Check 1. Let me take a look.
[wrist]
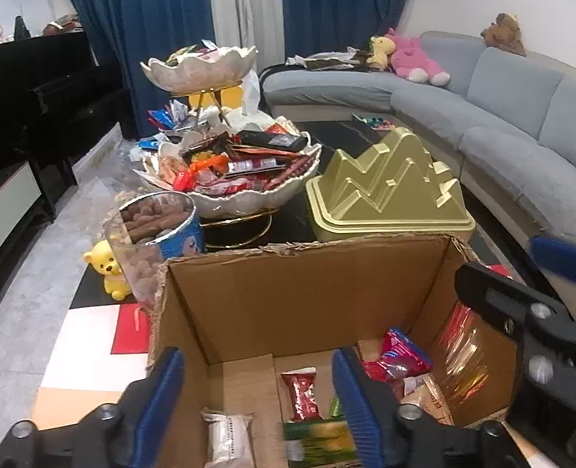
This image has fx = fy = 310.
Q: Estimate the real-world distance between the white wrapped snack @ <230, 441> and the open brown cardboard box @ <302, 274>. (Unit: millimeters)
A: Estimated: 146 millimeters.
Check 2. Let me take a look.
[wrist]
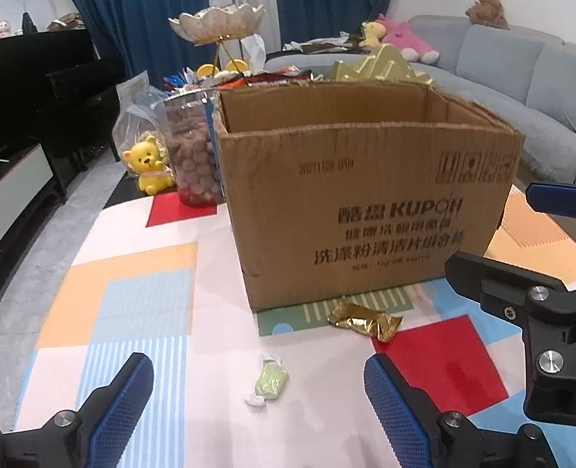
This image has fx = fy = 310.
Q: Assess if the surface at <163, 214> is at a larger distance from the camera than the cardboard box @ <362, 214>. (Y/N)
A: Y
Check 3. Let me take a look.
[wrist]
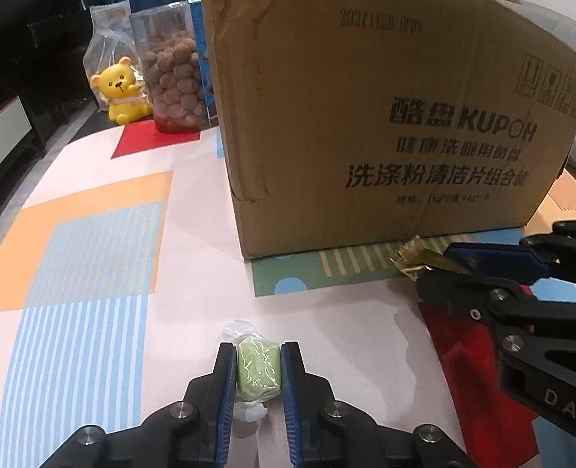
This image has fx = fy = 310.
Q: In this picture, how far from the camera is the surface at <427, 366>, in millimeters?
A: Depth: 130 millimeters.
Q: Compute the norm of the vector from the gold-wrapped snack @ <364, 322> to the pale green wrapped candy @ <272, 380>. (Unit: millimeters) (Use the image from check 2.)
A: ~85 millimeters
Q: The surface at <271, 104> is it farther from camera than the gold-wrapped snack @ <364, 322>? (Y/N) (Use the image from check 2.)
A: Y
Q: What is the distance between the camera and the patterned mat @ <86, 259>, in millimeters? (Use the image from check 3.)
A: 177 millimeters, roughly.
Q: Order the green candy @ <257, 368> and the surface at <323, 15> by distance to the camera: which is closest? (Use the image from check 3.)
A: The surface at <323, 15> is nearer the lens.
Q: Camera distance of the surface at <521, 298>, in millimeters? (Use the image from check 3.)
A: The camera is 87 millimeters from the surface at <521, 298>.
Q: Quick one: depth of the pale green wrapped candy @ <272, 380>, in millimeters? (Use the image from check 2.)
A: The depth is 191 millimeters.
